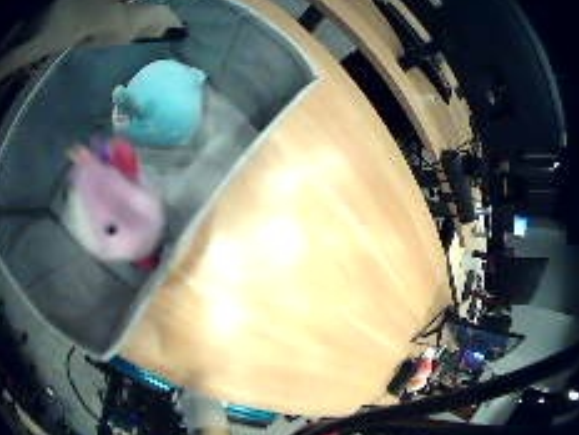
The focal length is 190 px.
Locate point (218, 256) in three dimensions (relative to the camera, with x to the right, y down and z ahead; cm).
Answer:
(-11.1, 6.0, 27.5)

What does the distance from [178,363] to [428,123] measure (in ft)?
2.714

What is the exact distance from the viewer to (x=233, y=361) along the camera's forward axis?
0.290m

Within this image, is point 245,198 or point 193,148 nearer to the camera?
point 193,148

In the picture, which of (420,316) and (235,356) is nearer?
(235,356)

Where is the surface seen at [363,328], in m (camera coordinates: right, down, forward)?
(0.197, 0.296, 0.430)

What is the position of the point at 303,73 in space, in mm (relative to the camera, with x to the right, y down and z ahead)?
(14, -143, 155)

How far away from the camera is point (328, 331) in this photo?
0.381 meters

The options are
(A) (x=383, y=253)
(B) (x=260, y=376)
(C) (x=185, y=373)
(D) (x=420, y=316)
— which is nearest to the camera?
(C) (x=185, y=373)

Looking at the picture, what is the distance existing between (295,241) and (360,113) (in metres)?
0.335

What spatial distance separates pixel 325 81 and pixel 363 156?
0.616 ft

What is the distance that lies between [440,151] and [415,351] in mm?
944

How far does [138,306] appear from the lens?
0.111 metres

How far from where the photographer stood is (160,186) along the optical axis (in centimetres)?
22.5

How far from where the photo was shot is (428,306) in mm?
592

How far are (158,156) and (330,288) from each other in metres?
0.392

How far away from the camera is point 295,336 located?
1.132 feet

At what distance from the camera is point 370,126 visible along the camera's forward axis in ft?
1.325

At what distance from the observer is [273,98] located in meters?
0.205

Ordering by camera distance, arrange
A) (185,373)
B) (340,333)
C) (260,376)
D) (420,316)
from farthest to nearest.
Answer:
(420,316), (340,333), (260,376), (185,373)

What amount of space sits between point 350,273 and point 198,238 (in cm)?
32.0

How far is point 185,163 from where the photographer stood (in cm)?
23.8

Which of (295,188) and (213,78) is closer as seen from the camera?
(213,78)
